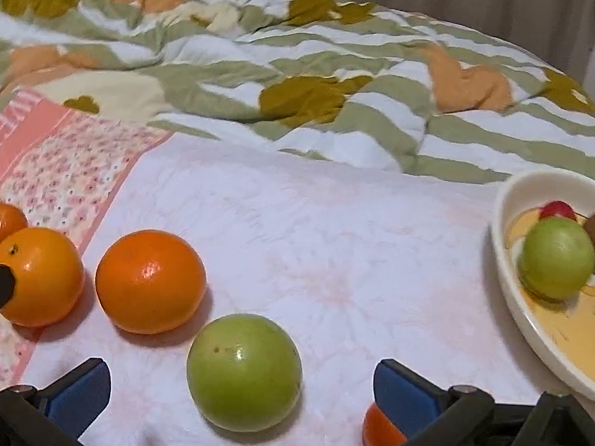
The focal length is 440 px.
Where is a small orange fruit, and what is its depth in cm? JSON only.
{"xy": [150, 279], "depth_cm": 21.0}
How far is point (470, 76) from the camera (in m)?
0.72
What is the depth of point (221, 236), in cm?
27.7
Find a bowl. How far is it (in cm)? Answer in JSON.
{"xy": [524, 193], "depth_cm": 26.6}
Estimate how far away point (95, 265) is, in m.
0.27
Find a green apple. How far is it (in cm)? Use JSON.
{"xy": [244, 363], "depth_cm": 17.4}
